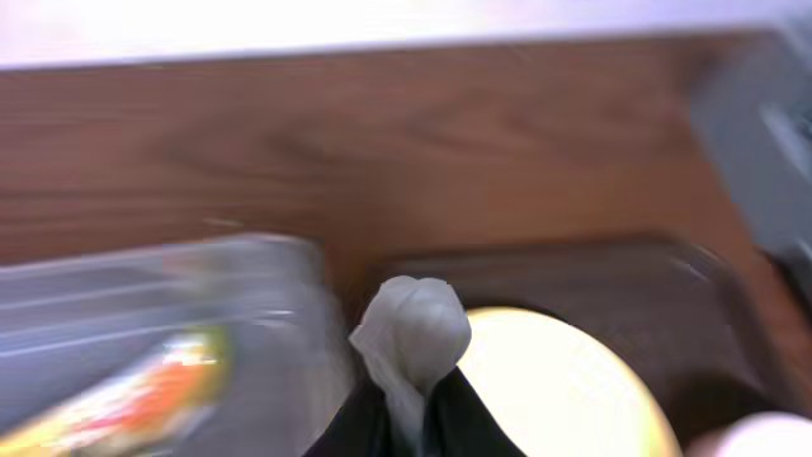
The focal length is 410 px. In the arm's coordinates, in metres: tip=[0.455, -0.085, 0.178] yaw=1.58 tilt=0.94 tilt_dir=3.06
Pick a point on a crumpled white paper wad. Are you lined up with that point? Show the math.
Crumpled white paper wad: at (412, 333)
Going straight down, the gripper lands at: (405, 374)
Gap right in the picture ≈ -0.002 m
Gap up in the picture ≈ 0.004 m
Picture right, in the arm's axes = (cos(yaw), sin(yaw)) = (cos(1.58), sin(1.58)) = (-0.009, 1.000)
Picture up, in the arm's axes = (-sin(yaw), cos(yaw)) = (-1.000, -0.009)
Move = gap right * picture right + gap up * picture up = -0.002 * (-0.009, 1.000) + 0.004 * (-1.000, -0.009) = (-0.004, -0.002) m
Goal = tip + move = (0.455, -0.085) + (-0.004, -0.002) = (0.451, -0.087) m
Length of the move = sqrt((-0.004)^2 + (-0.002)^2) = 0.004 m
Lined up (within 0.02 m)? 0.004 < 0.02, so yes
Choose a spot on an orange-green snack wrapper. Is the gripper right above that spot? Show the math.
Orange-green snack wrapper: at (145, 389)
Going straight down, the gripper lands at: (405, 374)
Gap right in the picture ≈ -0.137 m
Gap up in the picture ≈ 0.013 m (measured parallel to the ground, though from here the point appears below the landing spot)
Picture right, in the arm's axes = (cos(yaw), sin(yaw)) = (cos(1.58), sin(1.58)) = (-0.009, 1.000)
Picture up, in the arm's axes = (-sin(yaw), cos(yaw)) = (-1.000, -0.009)
Move = gap right * picture right + gap up * picture up = -0.137 * (-0.009, 1.000) + 0.013 * (-1.000, -0.009) = (-0.012, -0.137) m
Goal = tip + move = (0.455, -0.085) + (-0.012, -0.137) = (0.443, -0.222) m
Length of the move = sqrt((-0.012)^2 + (-0.137)^2) = 0.138 m
Lined up (within 0.02 m)? 0.138 >= 0.02, so no
